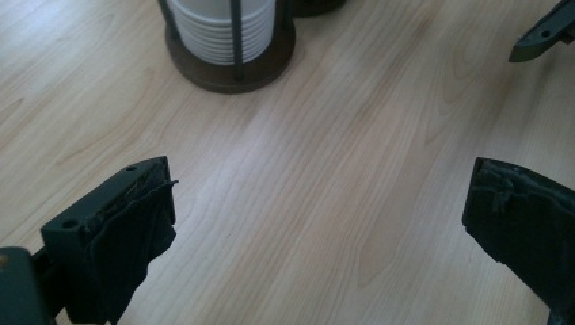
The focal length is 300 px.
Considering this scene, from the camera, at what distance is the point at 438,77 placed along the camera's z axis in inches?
10.42

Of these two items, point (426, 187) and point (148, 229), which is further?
point (426, 187)

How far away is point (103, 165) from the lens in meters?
0.209

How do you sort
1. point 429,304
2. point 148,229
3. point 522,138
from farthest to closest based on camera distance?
point 522,138, point 429,304, point 148,229

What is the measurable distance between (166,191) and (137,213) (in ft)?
0.040

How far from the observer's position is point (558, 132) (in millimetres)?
258

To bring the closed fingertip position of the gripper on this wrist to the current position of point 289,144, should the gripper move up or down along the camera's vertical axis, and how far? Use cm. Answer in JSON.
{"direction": "up", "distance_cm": 2.2}

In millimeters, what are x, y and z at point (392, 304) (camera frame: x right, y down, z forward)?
(71, 96, 199)

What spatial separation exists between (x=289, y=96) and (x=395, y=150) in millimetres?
96

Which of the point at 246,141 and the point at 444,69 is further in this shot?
the point at 444,69

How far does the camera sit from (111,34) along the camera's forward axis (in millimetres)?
246

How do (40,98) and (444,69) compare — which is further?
(444,69)

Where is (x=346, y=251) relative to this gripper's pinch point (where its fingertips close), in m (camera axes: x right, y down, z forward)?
(0.032, 0.055, 0.094)

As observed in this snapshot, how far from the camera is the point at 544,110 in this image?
10.42 inches

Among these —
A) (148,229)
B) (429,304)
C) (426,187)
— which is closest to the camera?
(148,229)

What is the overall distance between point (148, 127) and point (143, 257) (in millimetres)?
171

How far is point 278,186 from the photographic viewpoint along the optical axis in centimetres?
21.8

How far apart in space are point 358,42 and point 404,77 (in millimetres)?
53

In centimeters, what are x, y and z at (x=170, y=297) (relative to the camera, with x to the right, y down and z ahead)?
(-7.5, 8.6, 18.7)

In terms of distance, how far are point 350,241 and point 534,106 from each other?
21.7 centimetres

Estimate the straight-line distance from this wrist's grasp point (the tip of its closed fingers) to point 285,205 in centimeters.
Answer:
10.3

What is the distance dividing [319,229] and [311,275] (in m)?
0.032

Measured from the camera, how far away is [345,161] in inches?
9.02

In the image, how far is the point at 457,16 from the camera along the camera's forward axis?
292 millimetres

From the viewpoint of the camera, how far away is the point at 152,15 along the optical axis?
0.256 m

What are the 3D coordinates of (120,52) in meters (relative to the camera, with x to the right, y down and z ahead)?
(-0.138, -0.091, 0.241)

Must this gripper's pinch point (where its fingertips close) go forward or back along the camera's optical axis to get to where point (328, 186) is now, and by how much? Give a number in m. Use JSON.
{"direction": "forward", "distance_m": 0.108}
